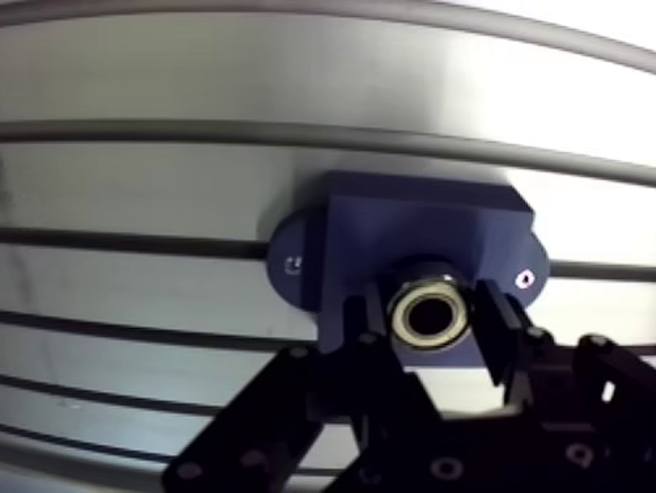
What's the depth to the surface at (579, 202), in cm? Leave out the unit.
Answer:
19.4
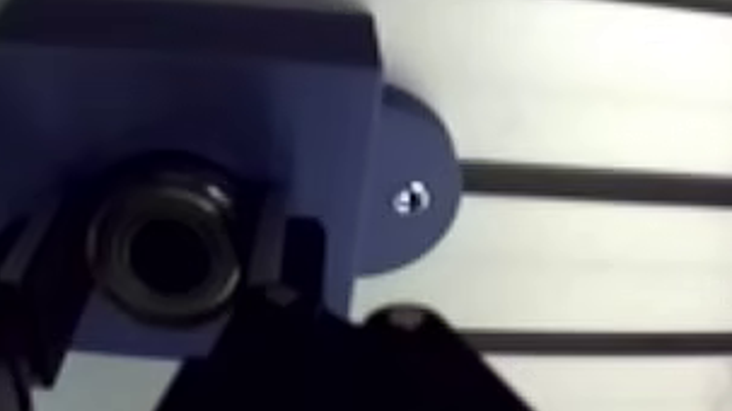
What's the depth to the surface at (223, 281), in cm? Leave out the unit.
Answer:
17.6
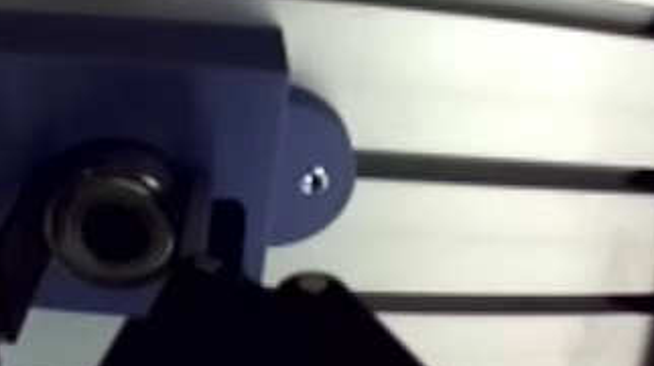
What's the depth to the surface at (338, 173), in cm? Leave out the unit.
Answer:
19.9
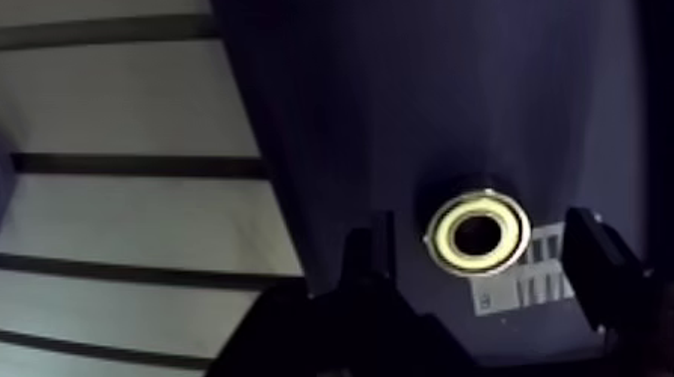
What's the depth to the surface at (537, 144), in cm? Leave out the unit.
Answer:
17.8
